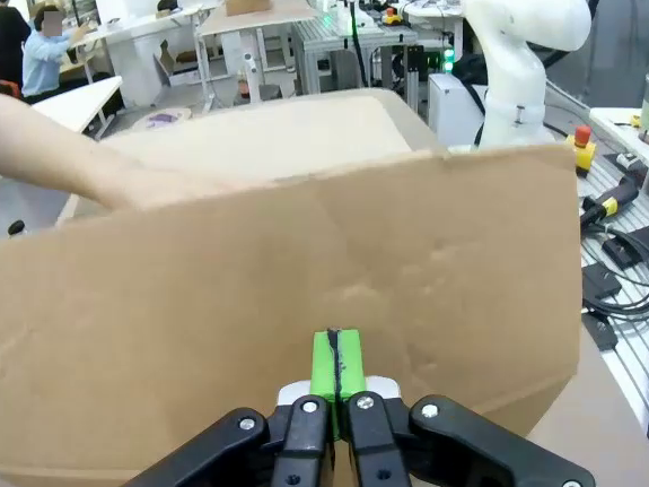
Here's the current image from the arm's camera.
**Question:** How much distance lies between the spot at pixel (x=440, y=124) and the spot at pixel (x=598, y=295), point to point, in centimetres? Return JSON.
**Answer:** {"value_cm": 158}

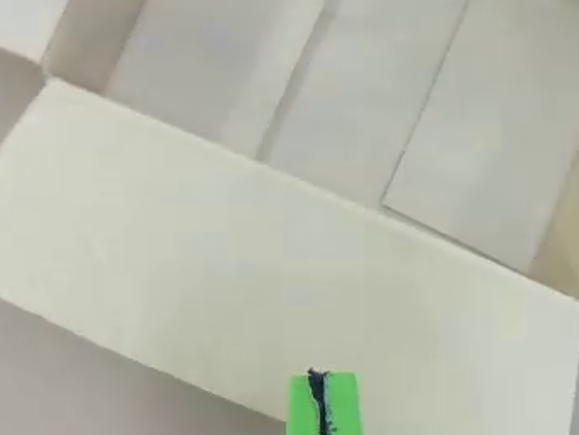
**Question:** How much distance lies between the spot at pixel (x=143, y=264) and the spot at pixel (x=139, y=151), point to point, in centimetres? Return JSON.
**Answer:** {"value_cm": 7}

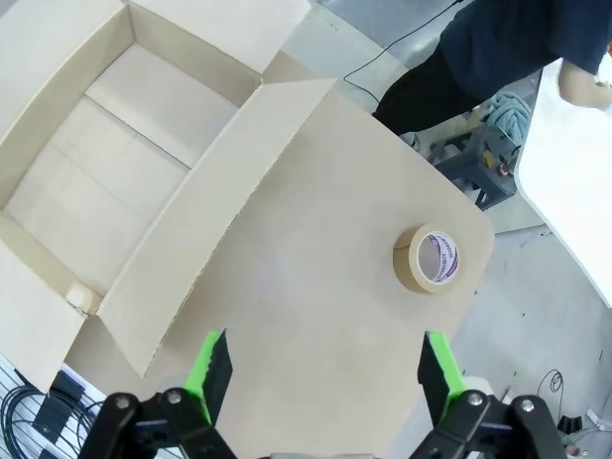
**Question:** How much distance lies between the spot at pixel (x=58, y=271) and the spot at pixel (x=496, y=303), point to point, in centimetres? Return JSON.
**Answer:** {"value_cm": 189}

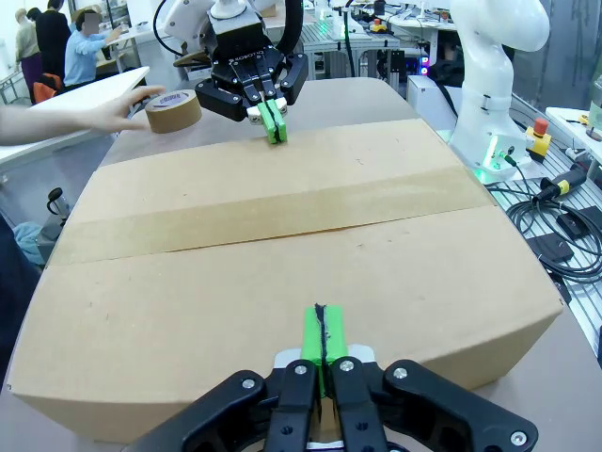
**Question:** How much distance lies between the spot at pixel (x=274, y=123) and the spot at pixel (x=462, y=337), point to point, in centimetres? Return JSON.
**Answer:** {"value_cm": 24}

